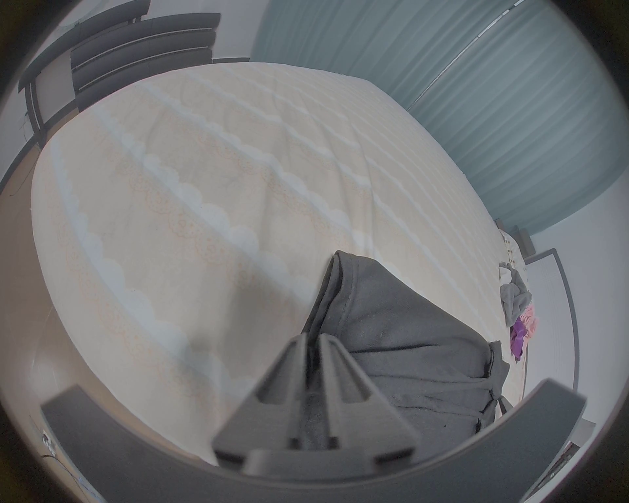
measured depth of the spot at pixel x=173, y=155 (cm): 11.0
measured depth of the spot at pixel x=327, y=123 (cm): 23.7
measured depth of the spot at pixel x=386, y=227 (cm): 19.3
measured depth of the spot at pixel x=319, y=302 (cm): 12.3
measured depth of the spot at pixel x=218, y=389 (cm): 7.5
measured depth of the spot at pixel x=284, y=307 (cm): 11.2
